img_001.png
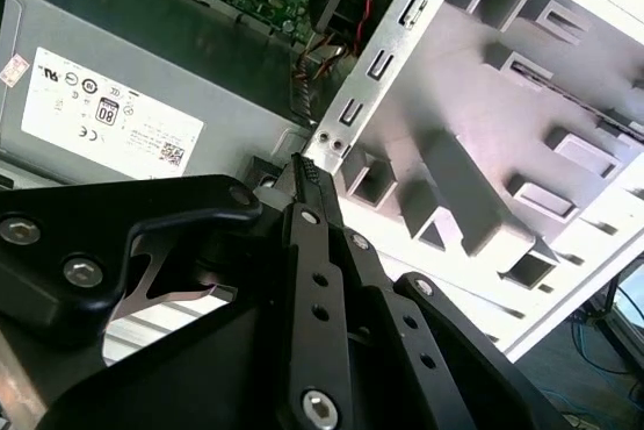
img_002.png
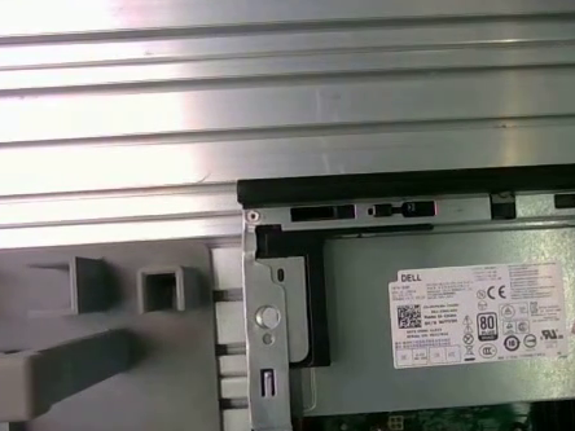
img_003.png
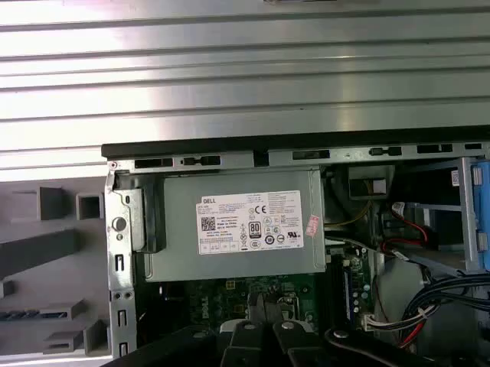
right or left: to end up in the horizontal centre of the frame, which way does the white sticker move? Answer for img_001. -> Right.
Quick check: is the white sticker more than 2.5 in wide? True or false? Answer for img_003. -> False.
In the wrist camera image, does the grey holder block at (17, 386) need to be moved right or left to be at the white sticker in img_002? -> Right.
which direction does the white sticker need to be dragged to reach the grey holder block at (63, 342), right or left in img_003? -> Left.
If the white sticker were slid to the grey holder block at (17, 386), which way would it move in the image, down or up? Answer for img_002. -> Down.
